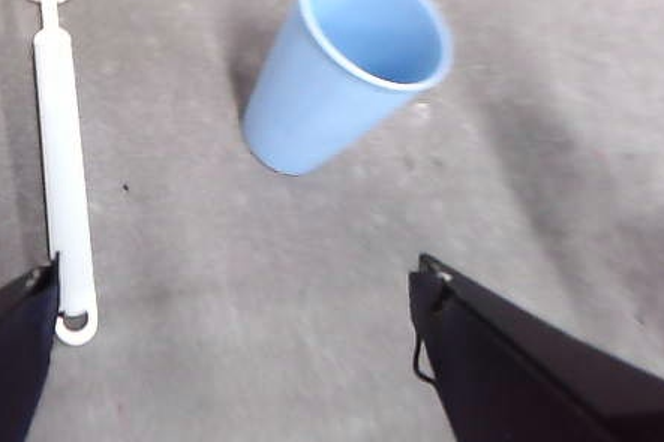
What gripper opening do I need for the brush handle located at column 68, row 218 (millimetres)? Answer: Roughly 19 millimetres.
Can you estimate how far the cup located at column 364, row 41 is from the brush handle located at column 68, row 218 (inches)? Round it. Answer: About 7 inches, straight-line.
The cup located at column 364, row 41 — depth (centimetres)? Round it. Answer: About 39 centimetres from the camera.
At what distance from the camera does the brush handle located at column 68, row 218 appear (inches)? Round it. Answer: I'd estimate 12 inches.
